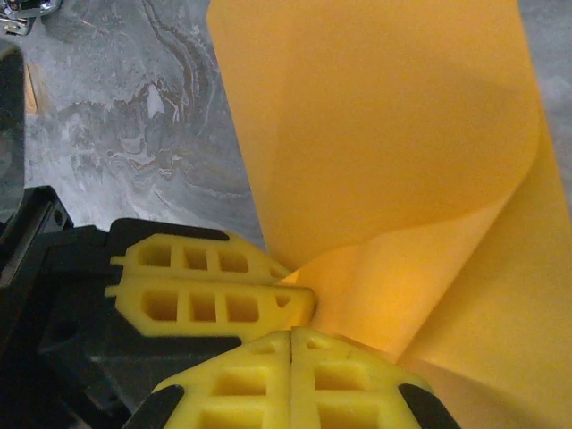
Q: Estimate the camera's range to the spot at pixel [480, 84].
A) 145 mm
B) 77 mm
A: B
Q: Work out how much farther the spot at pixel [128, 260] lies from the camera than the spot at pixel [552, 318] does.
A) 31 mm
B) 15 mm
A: A
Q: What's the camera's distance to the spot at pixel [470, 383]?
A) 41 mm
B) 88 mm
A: B
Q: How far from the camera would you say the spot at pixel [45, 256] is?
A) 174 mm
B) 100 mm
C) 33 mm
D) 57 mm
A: B
